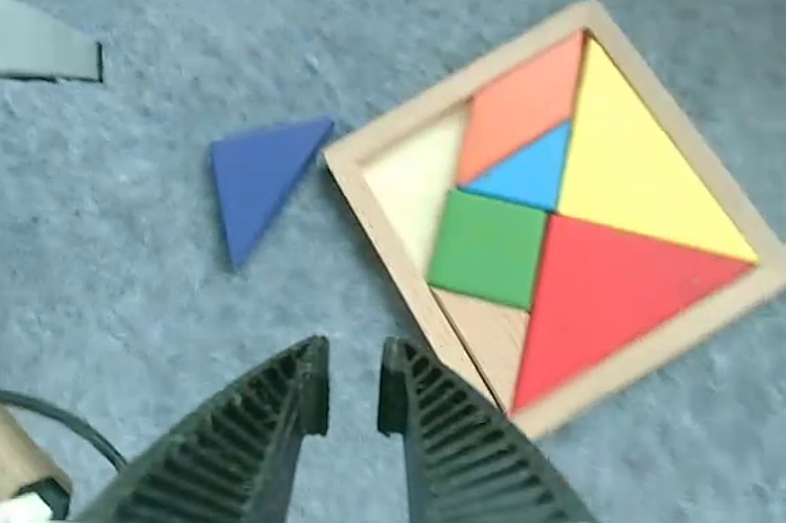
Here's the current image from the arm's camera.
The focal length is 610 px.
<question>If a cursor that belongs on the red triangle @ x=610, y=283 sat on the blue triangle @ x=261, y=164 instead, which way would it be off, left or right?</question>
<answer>left</answer>
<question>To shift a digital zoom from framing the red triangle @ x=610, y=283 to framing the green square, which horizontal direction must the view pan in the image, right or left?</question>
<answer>left</answer>
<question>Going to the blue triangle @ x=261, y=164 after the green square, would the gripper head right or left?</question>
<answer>left</answer>
